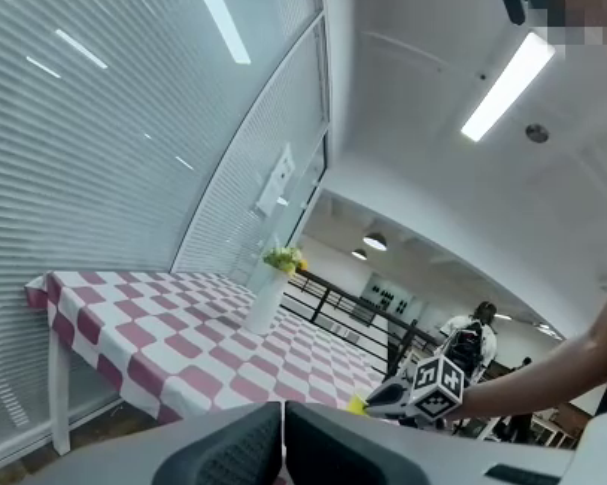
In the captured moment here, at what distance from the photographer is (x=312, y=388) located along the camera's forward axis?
536mm

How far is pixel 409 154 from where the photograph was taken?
10.096ft

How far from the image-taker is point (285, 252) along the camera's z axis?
0.77 meters

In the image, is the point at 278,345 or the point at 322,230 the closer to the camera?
the point at 278,345

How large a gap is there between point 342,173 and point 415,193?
1.05 metres

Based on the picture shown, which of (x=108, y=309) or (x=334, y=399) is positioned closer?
(x=108, y=309)

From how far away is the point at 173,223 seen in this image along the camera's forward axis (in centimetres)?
87.4

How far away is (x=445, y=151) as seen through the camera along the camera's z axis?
2951 millimetres

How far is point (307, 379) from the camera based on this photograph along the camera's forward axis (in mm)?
579

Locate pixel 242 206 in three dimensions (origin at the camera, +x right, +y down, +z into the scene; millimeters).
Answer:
(-377, -231, 1390)

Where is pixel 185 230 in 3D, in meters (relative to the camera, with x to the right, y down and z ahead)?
(-0.537, -0.070, 0.964)

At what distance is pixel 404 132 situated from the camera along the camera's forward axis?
10.140 ft

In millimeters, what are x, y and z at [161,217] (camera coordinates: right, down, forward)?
(-548, -118, 795)

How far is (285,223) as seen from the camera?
2.56m

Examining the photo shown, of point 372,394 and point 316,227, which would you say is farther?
point 316,227

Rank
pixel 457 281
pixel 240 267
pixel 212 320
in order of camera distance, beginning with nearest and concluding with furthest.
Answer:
pixel 212 320
pixel 240 267
pixel 457 281

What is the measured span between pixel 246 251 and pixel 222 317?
3.439ft

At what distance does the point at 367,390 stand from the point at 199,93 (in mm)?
1245

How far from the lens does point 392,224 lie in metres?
3.10

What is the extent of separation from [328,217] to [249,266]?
3046mm

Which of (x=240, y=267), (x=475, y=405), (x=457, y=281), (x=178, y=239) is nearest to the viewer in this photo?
(x=475, y=405)

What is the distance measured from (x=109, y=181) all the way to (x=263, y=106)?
86.8cm

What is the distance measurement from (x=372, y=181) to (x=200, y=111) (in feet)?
9.05
